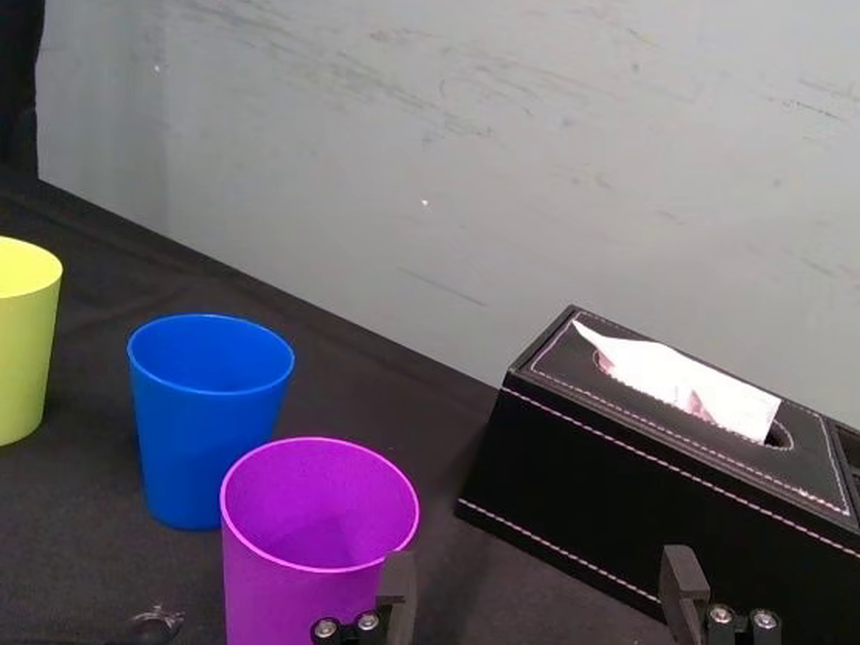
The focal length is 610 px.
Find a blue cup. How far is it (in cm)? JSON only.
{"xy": [210, 375], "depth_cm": 28.5}
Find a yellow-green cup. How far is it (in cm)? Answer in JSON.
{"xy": [28, 269], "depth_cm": 27.9}
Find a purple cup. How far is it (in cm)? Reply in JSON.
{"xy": [317, 508], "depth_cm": 23.7}
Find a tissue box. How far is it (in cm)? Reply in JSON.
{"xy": [819, 523], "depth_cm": 26.5}
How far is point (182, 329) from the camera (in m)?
0.27
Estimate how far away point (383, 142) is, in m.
0.70
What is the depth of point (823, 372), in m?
0.63
